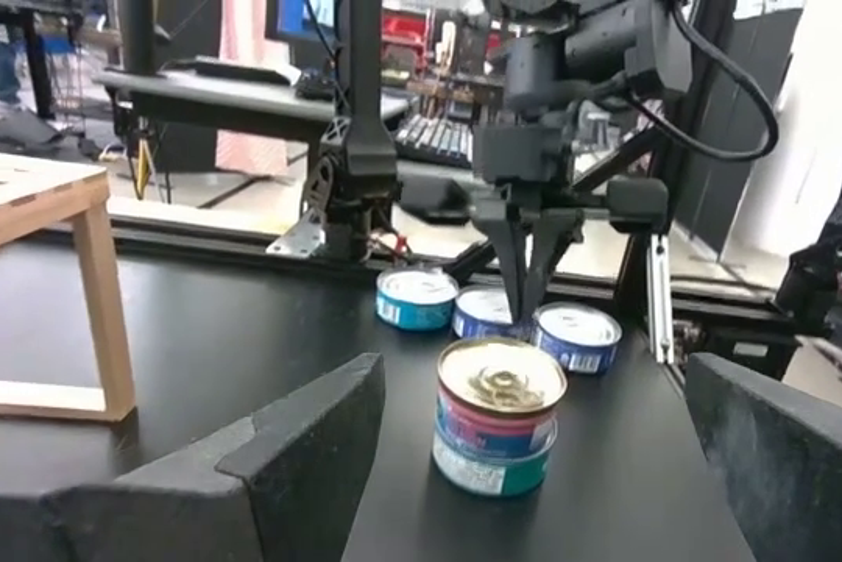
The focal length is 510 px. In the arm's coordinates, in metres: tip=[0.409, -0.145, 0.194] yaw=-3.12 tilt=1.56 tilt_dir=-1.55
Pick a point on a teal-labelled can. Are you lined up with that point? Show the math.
Teal-labelled can: at (490, 476)
Going straight down, the gripper lands: below the picture
Offset right in the picture ≈ 0.019 m
Offset up in the picture ≈ 0.162 m
Picture right, in the arm's axes = (cos(yaw), sin(yaw)) = (cos(-3.12), sin(-3.12)) = (-1.000, -0.022)
Picture up, in the arm's axes = (-sin(yaw), cos(yaw)) = (0.022, -1.000)
Move = offset right × picture right + offset up × picture up = 0.019 × (-1.000, -0.022) + 0.162 × (0.022, -1.000) = (-0.015, -0.162) m
Target = tip + move = (0.409, -0.145) + (-0.015, -0.162) = (0.394, -0.307) m
Distance to move = √((-0.015)² + (-0.162)²) = 0.163 m
Lined up (within 0.02 m)? 0.163 ≥ 0.02, so no
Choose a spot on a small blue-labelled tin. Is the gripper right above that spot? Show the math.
Small blue-labelled tin: at (417, 291)
Going straight down, the gripper lands: below the picture
Offset right in the picture ≈ -0.064 m
Offset up in the picture ≈ 0.394 m
Picture right, in the arm's axes = (cos(yaw), sin(yaw)) = (cos(-3.12), sin(-3.12)) = (-1.000, -0.022)
Picture up, in the arm's axes = (-sin(yaw), cos(yaw)) = (0.022, -1.000)
Move = offset right × picture right + offset up × picture up = -0.064 × (-1.000, -0.022) + 0.394 × (0.022, -1.000) = (0.073, -0.393) m
Target = tip + move = (0.409, -0.145) + (0.073, -0.393) = (0.482, -0.538) m
Distance to move = √(0.073² + (-0.393)²) = 0.400 m
Lined up (within 0.02 m)? 0.400 ≥ 0.02, so no
